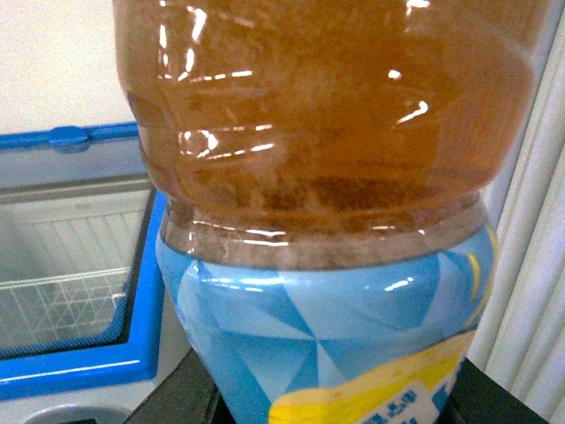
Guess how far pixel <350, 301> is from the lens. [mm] 60 mm.
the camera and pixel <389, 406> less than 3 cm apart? No.
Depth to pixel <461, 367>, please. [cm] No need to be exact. 7 cm.
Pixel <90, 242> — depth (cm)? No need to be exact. 71 cm.
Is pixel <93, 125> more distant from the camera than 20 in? Yes.
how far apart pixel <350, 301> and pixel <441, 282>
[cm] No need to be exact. 2 cm.
